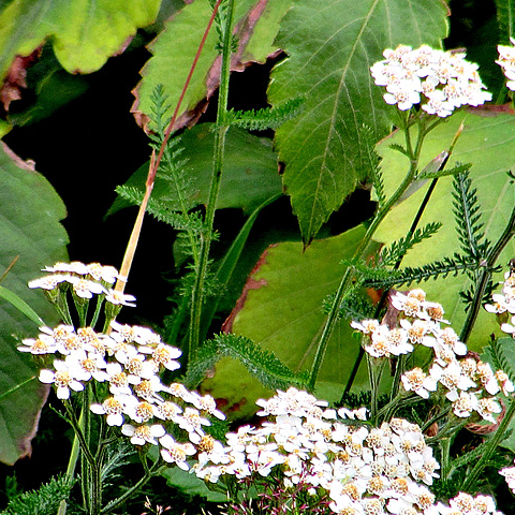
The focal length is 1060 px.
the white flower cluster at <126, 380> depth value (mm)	163
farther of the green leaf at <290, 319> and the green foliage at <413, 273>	green leaf
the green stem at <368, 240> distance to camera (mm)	196
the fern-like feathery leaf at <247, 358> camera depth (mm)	183
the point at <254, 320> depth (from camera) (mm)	231
